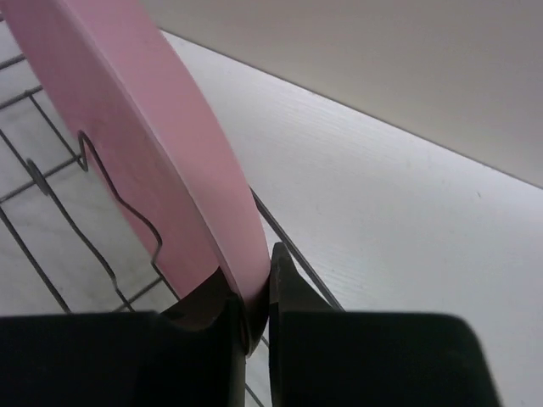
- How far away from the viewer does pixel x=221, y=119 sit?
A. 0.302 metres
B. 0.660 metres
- A. 0.302 metres
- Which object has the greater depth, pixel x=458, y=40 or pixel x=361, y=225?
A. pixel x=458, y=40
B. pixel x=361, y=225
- B. pixel x=361, y=225
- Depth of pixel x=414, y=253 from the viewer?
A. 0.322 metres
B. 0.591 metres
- A. 0.322 metres
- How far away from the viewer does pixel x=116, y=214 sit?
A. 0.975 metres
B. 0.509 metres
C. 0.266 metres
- C. 0.266 metres
